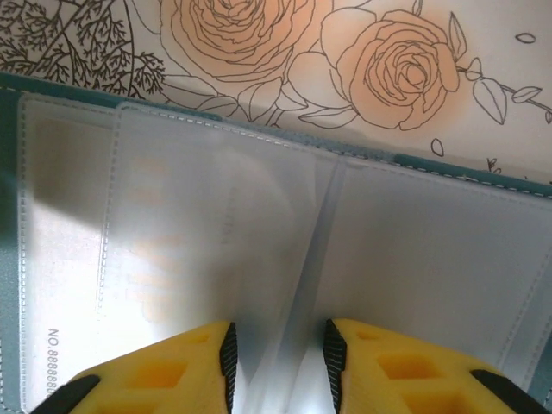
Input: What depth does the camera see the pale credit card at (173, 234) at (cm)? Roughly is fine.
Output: 8
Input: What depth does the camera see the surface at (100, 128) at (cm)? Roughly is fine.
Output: 8
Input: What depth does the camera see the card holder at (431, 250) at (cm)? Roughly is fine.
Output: 8
